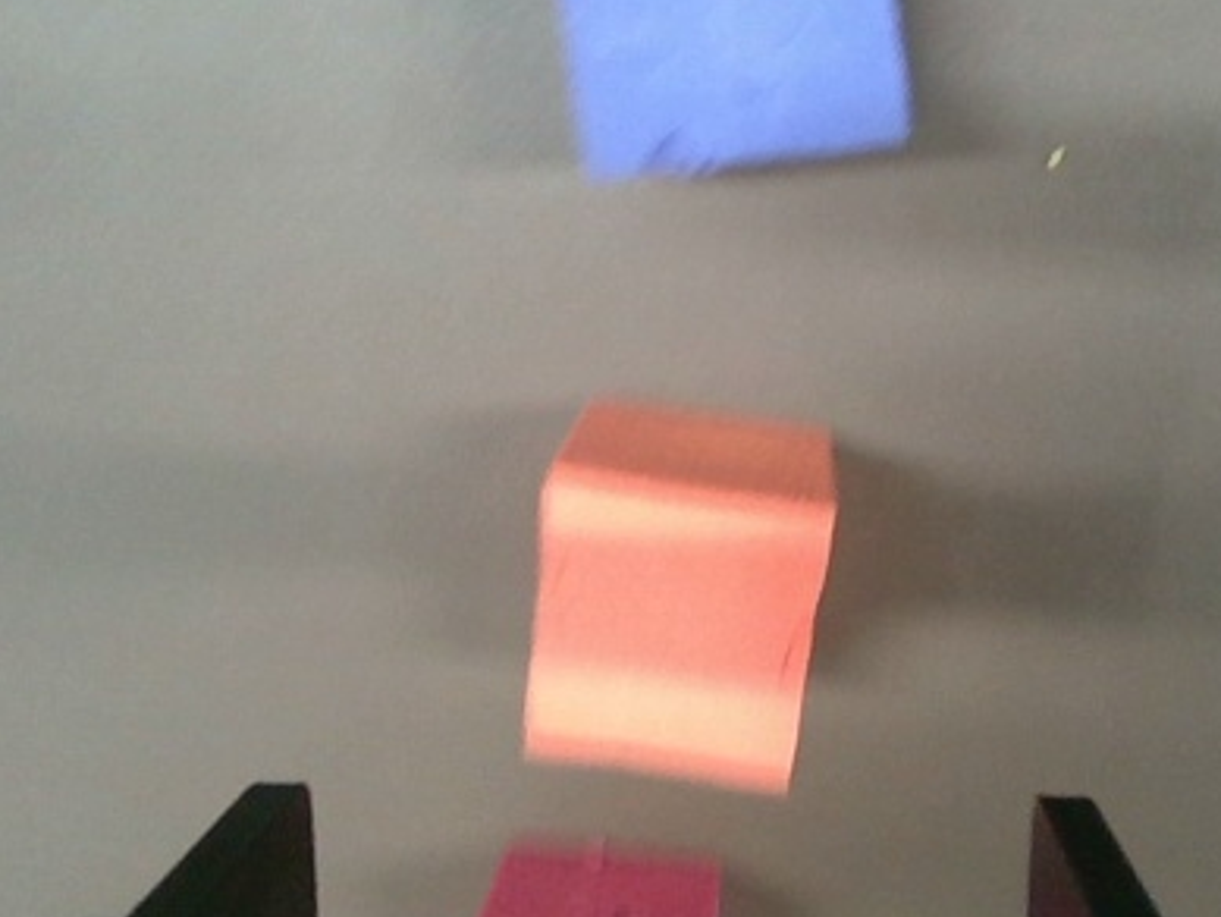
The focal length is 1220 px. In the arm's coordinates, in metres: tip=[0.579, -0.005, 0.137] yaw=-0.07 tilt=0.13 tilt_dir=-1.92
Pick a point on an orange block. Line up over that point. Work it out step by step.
Orange block: at (682, 516)
Where the gripper would land: (717, 600)
Offset right in the image ≈ -0.007 m
Offset up in the image ≈ 0.019 m
Image right, in the arm's axes = (cos(yaw), sin(yaw)) = (cos(-0.07), sin(-0.07)) = (0.998, -0.070)
Image up, in the arm's axes = (-sin(yaw), cos(yaw)) = (0.070, 0.998)
Move = offset right × image right + offset up × image up = -0.007 × (0.998, -0.070) + 0.019 × (0.070, 0.998) = (-0.006, 0.019) m
New position = tip + move = (0.579, -0.005) + (-0.006, 0.019) = (0.573, 0.014) m
Length of the move = √((-0.006)² + 0.019²) = 0.01992 m
Lined up before the move (within 0.02 m)? 0.01992 < 0.02, so yes
